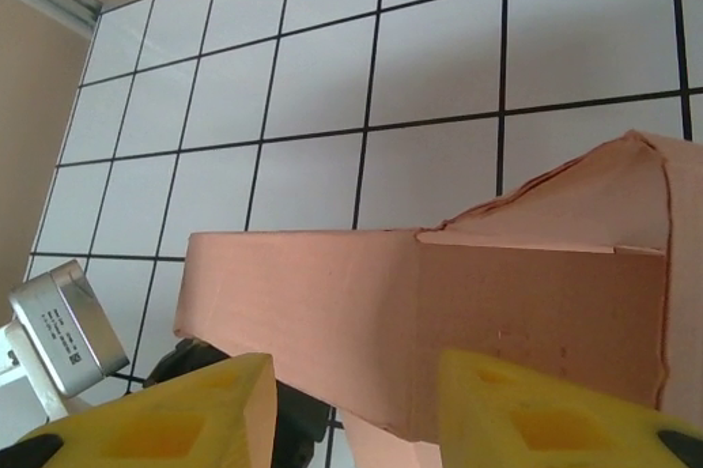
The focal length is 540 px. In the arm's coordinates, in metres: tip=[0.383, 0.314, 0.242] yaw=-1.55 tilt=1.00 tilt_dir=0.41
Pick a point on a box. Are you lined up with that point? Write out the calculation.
Box: pixel (453, 313)
Where the gripper would land, going straight down: (397, 384)
Error right in the image ≈ 0.013 m
Error up in the image ≈ 0.013 m
Image right, in the arm's axes = (cos(yaw), sin(yaw)) = (cos(-1.55), sin(-1.55)) = (0.021, -1.000)
Image up, in the arm's axes = (-sin(yaw), cos(yaw)) = (1.000, 0.021)
Move = error right * image right + error up * image up = 0.013 * (0.021, -1.000) + 0.013 * (1.000, 0.021) = (0.013, -0.013) m
Target = tip + move = (0.383, 0.314) + (0.013, -0.013) = (0.396, 0.301) m
Distance to move = sqrt(0.013^2 + (-0.013)^2) = 0.018 m
Lined up (within 0.02 m)? 0.018 < 0.02, so yes
